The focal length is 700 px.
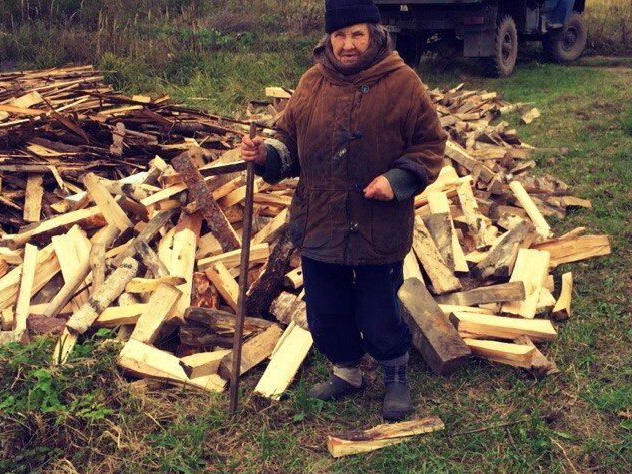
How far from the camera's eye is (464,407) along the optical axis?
3624mm

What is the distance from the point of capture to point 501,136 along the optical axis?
805cm

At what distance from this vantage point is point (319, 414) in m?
3.58

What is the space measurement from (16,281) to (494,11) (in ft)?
32.6

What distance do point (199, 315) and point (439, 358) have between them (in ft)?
4.57

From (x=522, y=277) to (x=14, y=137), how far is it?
4260mm

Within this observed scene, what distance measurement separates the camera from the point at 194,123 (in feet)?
22.5

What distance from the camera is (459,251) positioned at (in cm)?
486

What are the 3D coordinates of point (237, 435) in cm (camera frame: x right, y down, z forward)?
(-38, 96, 343)

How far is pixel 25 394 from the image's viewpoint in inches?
139

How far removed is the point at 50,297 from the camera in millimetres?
4638

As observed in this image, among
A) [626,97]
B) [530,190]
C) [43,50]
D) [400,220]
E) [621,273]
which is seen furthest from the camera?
[43,50]

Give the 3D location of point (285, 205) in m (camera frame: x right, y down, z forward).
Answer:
(-0.22, -0.23, 5.29)

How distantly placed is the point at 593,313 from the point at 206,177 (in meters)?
2.68

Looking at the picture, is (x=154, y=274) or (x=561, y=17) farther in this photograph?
(x=561, y=17)

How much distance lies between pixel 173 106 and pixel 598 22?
45.2ft

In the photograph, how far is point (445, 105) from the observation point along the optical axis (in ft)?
32.3

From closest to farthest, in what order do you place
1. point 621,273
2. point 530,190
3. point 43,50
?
point 621,273, point 530,190, point 43,50

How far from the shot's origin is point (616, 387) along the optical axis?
3776 millimetres

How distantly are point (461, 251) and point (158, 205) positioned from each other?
84.3 inches

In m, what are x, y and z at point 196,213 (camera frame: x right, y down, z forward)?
(-0.83, -0.16, 4.97)

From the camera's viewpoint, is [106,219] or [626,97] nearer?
[106,219]

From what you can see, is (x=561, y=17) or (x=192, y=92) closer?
(x=192, y=92)
